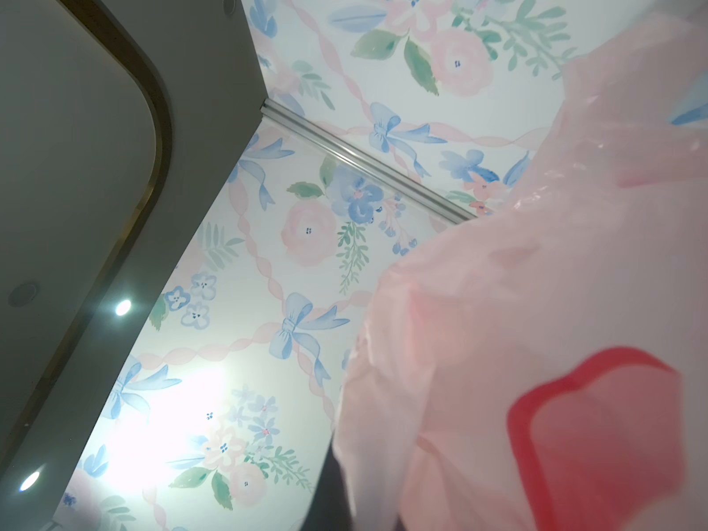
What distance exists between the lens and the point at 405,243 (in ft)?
2.439

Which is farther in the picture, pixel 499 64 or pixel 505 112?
pixel 505 112

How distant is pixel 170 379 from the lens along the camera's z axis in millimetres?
654

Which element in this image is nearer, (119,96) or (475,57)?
(475,57)

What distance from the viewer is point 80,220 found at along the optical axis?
1.456 meters

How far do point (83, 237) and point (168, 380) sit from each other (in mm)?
1345

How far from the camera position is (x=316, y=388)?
2.245 feet

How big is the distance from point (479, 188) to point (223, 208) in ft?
1.871

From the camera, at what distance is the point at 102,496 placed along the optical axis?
0.643 metres

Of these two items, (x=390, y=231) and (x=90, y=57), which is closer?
(x=390, y=231)

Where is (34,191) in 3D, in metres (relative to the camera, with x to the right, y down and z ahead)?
(-1.324, -0.290, 1.224)

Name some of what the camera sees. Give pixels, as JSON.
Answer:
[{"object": "plastic bag", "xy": [547, 299]}]

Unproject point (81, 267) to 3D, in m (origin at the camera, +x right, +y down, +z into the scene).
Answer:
(-1.445, 0.011, 1.570)

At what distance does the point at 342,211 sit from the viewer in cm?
73.5

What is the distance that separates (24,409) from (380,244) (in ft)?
7.201

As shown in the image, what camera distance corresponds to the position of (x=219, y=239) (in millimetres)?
688

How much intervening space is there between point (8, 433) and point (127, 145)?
5.188 ft

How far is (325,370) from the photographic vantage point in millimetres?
689
